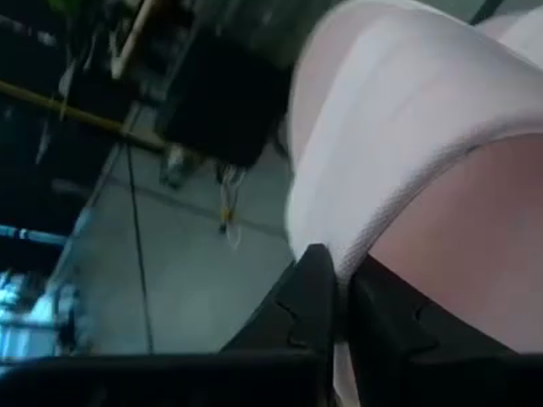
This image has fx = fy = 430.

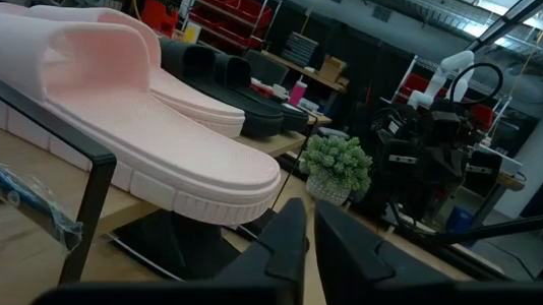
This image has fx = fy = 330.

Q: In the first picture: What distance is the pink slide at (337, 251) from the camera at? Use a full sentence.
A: The pink slide at (337, 251) lies at roughly 0.10 m from the camera.
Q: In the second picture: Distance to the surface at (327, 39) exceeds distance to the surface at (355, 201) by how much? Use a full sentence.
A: From the camera, the surface at (327, 39) is more distant than the surface at (355, 201) by 3.71 m.
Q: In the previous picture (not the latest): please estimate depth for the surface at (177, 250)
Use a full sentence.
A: The surface at (177, 250) is at a depth of 3.37 m.
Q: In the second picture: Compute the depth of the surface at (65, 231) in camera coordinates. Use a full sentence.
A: The camera is separated from the surface at (65, 231) by 0.15 m.
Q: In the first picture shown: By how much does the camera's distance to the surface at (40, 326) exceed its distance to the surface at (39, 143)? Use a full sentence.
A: Along the viewing axis, the surface at (40, 326) lies beyond the surface at (39, 143) by 0.79 m.
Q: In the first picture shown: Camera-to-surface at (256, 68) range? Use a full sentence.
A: The z-distance from the camera to the surface at (256, 68) is 2.40 m.
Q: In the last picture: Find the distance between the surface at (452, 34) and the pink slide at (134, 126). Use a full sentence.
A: The estimated distance from the pink slide at (134, 126) to the surface at (452, 34) is 4.92 m.
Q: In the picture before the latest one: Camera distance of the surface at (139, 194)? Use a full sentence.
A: The distance between the lens and the surface at (139, 194) is 4.31 m.
